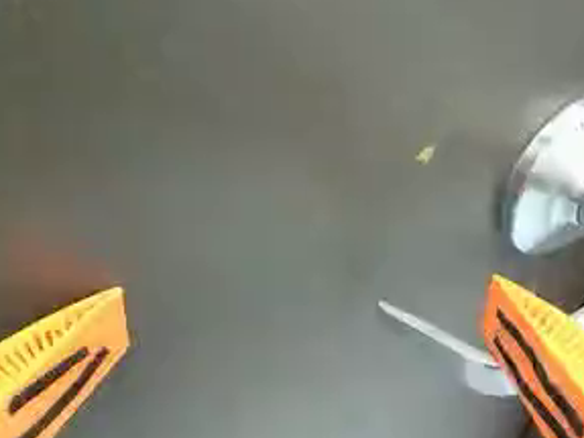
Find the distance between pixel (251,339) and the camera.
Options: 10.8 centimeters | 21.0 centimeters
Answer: 21.0 centimeters
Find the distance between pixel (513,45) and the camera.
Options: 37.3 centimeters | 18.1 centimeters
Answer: 18.1 centimeters
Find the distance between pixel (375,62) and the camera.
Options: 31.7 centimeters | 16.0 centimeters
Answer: 16.0 centimeters
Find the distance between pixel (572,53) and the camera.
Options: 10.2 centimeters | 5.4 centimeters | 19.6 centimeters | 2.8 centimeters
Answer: 19.6 centimeters
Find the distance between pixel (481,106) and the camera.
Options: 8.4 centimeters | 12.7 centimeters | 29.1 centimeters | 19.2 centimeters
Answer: 19.2 centimeters
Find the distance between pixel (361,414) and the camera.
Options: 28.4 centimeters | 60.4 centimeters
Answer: 28.4 centimeters
